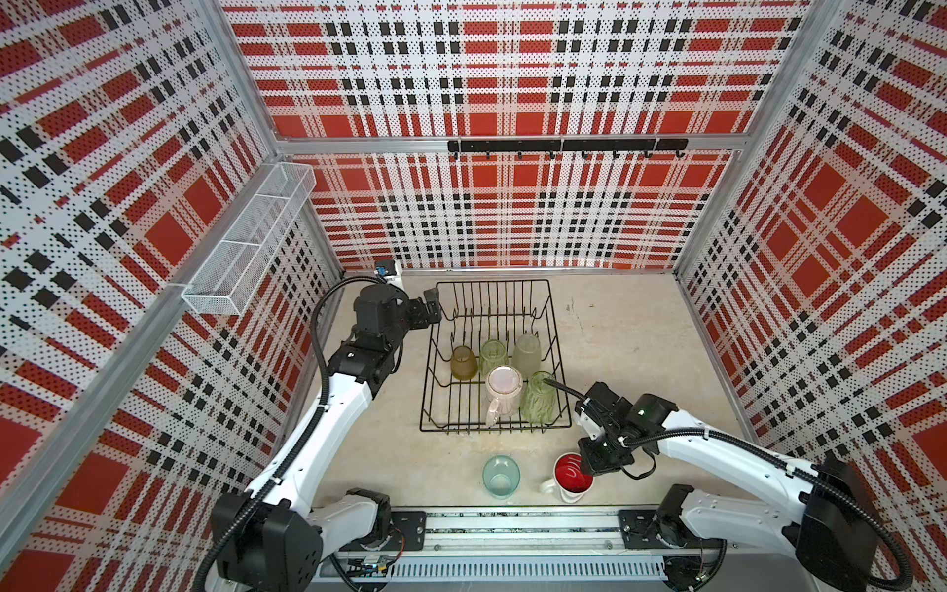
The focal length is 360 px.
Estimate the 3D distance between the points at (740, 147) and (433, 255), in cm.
93.2
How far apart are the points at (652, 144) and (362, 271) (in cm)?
98.8
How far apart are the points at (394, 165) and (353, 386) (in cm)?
68.4
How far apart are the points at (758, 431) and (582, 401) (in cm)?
60.4
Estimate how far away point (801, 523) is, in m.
0.434
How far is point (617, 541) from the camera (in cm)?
74.8
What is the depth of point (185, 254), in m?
0.667
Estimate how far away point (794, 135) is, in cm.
80.1
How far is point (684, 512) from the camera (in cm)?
62.7
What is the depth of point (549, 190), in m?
1.056
